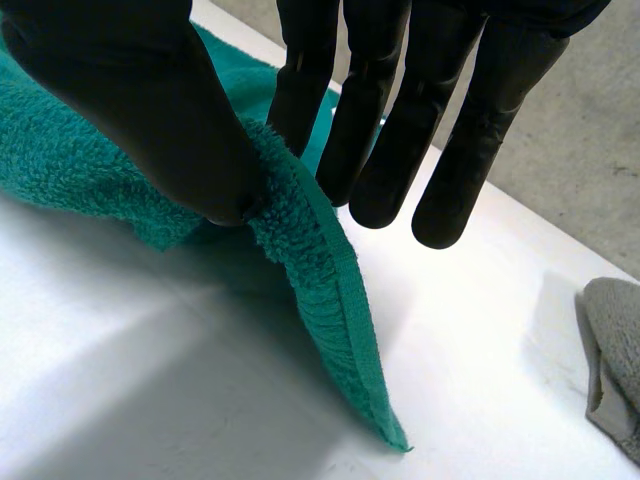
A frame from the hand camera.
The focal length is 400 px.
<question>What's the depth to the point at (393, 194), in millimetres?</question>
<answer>129 millimetres.</answer>
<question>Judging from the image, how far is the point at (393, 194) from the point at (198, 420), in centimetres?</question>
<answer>10.3 centimetres.</answer>
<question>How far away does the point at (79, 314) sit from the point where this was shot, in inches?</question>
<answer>5.9 inches.</answer>
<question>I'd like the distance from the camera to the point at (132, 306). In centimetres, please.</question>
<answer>16.1 centimetres.</answer>
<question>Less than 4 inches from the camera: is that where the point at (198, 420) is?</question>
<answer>No.</answer>
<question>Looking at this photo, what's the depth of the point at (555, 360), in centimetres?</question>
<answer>27.2 centimetres.</answer>
